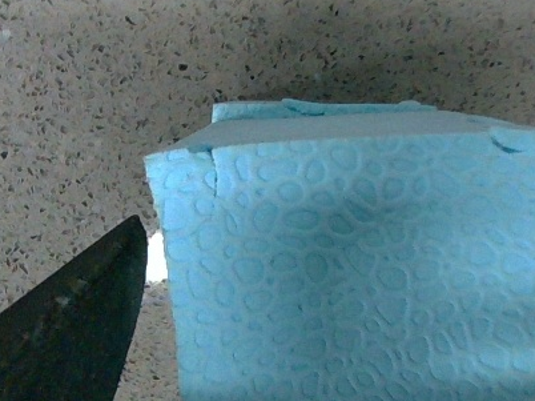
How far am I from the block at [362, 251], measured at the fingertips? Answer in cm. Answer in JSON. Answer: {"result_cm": 2.7}
